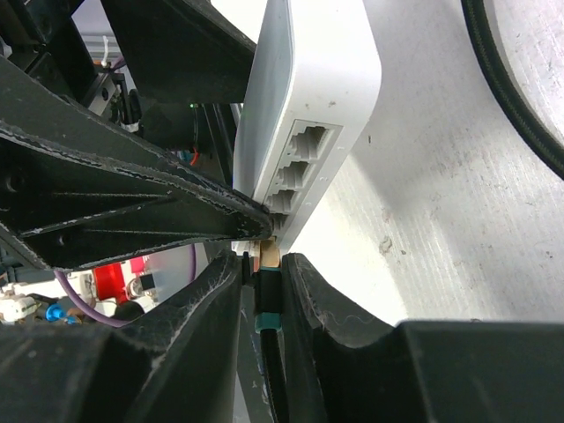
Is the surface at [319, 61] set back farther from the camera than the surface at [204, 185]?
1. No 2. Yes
1. No
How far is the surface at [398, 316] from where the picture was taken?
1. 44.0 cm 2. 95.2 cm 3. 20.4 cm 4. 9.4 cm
3. 20.4 cm
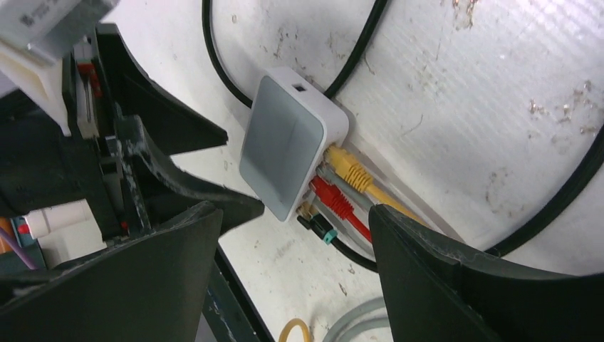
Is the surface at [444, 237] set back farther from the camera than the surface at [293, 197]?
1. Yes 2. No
2. No
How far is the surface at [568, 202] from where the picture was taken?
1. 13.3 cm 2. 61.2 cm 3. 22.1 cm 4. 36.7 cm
1. 13.3 cm
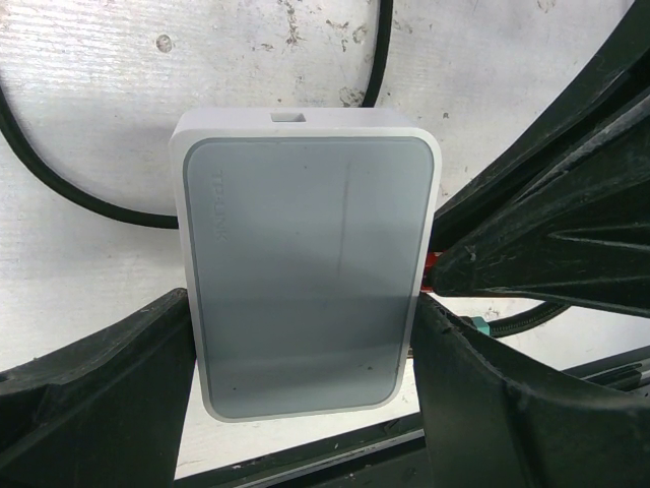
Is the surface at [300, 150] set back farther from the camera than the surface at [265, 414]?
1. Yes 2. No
2. No
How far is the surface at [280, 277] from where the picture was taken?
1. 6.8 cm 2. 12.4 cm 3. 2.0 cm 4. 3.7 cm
2. 12.4 cm
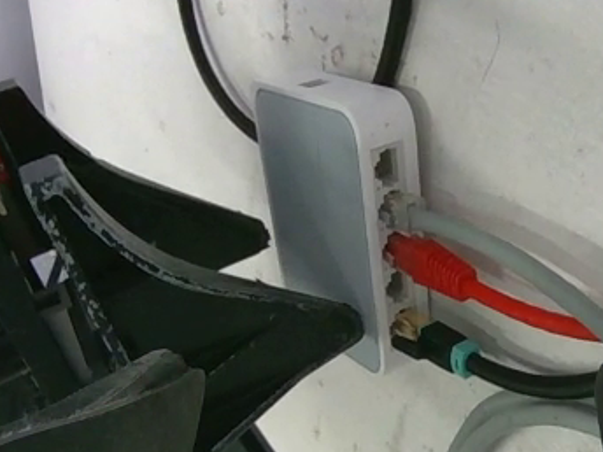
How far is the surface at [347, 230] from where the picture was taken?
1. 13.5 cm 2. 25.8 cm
2. 25.8 cm
